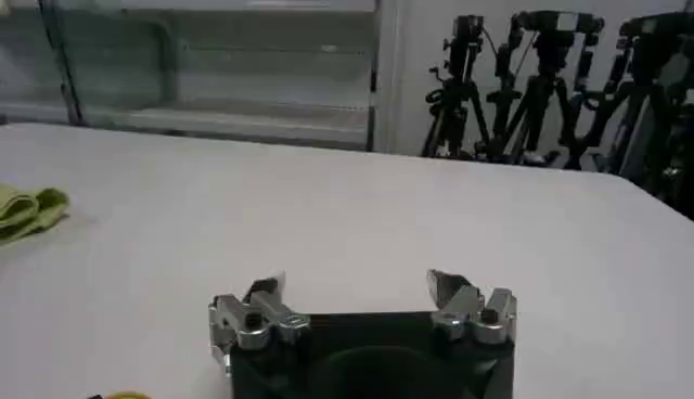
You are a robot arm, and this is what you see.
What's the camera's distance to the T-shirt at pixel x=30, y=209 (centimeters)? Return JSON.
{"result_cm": 35}
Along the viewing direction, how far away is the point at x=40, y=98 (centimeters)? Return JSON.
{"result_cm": 142}
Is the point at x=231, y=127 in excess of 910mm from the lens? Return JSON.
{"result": true}
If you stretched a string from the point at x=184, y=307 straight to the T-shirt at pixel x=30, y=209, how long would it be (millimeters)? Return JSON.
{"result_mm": 222}
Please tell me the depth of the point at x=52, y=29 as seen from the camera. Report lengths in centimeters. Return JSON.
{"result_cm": 104}
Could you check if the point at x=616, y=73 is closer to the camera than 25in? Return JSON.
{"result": false}
